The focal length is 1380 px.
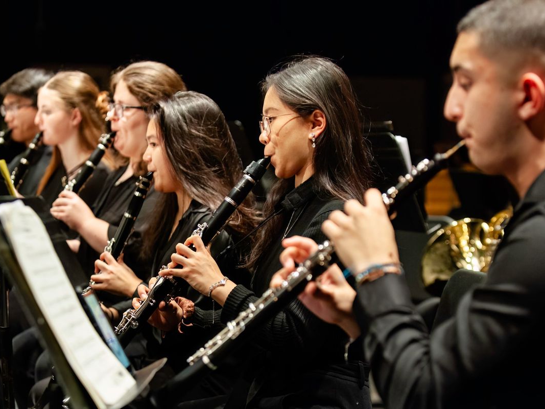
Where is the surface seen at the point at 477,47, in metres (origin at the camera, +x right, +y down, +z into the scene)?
(0.34, -0.26, 2.29)

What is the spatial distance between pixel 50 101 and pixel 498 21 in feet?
16.3

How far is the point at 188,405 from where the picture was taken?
12.7 ft

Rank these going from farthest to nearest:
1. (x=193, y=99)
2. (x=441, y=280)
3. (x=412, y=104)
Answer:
(x=412, y=104)
(x=441, y=280)
(x=193, y=99)

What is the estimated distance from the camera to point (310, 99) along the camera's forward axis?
12.6 ft

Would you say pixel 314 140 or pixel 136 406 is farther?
pixel 314 140

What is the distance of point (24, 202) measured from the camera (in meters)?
2.50

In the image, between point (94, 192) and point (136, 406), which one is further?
point (94, 192)

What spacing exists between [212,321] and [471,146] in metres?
1.91

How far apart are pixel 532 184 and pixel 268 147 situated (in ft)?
5.75

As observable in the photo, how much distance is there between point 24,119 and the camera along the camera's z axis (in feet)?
27.0

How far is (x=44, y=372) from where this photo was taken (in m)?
5.54

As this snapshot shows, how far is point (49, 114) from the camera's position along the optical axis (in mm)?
6998

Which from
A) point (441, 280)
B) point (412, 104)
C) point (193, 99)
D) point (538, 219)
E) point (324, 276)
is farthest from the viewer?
point (412, 104)

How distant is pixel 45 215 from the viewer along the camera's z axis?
2.60 metres

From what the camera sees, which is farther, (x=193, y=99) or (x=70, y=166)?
(x=70, y=166)

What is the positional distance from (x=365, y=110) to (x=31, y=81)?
4.09 meters

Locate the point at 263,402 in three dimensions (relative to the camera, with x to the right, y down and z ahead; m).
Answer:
(-0.02, 0.51, 3.57)

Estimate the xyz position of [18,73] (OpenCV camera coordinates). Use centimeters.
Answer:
(-150, -77, 814)

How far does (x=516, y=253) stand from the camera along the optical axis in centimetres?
208

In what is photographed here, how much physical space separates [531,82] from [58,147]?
5406mm

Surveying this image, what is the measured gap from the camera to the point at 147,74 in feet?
18.7

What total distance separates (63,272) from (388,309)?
23.3 inches
